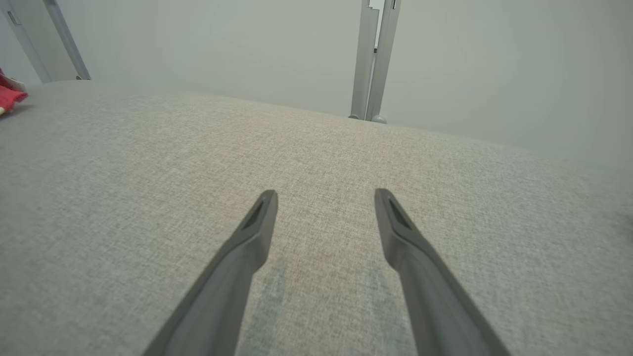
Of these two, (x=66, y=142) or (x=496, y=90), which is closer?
(x=66, y=142)

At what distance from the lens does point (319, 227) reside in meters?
0.15

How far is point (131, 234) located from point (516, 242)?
0.23m

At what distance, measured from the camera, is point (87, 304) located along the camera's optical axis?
0.11 metres

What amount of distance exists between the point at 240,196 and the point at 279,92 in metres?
0.56

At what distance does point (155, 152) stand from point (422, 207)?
0.22m

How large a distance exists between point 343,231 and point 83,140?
0.26 m

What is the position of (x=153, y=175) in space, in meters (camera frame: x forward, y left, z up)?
(0.180, 0.121, 0.001)

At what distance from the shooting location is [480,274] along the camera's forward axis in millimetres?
126

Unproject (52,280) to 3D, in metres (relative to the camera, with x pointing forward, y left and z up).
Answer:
(0.115, 0.132, -0.052)

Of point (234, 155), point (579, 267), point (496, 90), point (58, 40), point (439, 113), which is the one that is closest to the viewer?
point (579, 267)

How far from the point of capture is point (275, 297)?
11.2 centimetres

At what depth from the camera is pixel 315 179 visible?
18.3 centimetres

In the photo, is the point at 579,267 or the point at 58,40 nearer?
the point at 579,267

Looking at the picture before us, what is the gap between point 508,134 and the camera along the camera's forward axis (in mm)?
540

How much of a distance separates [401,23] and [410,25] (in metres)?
0.02

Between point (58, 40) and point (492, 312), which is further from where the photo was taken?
point (58, 40)

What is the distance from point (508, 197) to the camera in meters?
0.18

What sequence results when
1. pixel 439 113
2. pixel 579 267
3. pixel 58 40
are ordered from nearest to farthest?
1. pixel 579 267
2. pixel 439 113
3. pixel 58 40

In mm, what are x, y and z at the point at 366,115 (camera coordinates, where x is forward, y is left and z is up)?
(633, -132, 159)

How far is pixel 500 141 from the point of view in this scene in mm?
553

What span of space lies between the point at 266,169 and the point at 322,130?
0.09 meters

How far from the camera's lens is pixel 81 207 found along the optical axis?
15.3 centimetres
